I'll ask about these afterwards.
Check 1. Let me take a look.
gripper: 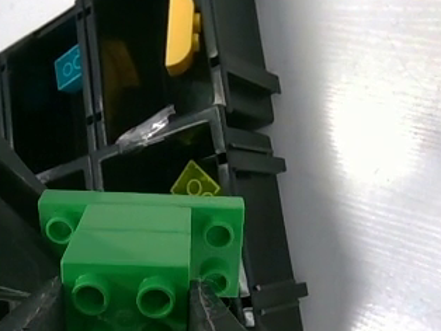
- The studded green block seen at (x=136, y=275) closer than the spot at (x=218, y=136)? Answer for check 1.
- Yes
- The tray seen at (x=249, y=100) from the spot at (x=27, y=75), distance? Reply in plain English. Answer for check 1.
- Approximately 25 cm.
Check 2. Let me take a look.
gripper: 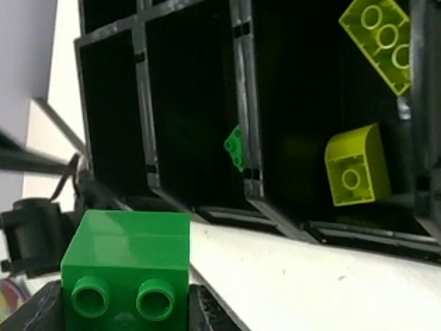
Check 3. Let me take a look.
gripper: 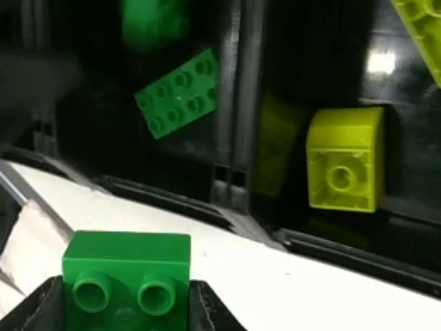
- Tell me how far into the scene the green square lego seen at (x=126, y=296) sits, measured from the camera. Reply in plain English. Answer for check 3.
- About 14 cm from the camera.
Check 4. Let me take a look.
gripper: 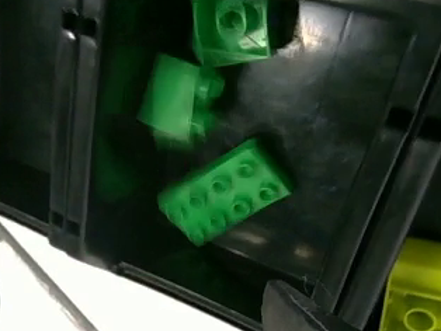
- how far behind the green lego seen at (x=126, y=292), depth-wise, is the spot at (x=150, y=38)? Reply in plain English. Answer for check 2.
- Just about 30 cm.
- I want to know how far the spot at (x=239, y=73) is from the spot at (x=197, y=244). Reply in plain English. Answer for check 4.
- Roughly 9 cm in a straight line.
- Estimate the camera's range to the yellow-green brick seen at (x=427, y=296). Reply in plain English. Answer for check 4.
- Around 24 cm.
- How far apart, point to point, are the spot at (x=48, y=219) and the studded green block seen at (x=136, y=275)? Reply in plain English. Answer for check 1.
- Straight line: 5 cm.
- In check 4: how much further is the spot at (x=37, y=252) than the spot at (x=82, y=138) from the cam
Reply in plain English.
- The spot at (x=37, y=252) is 15 cm farther back.
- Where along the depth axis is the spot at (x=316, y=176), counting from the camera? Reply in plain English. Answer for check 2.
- 39 cm.
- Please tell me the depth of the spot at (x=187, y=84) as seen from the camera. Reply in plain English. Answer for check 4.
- It's 25 cm away.
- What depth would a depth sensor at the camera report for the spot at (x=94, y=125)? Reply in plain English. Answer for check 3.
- About 33 cm.
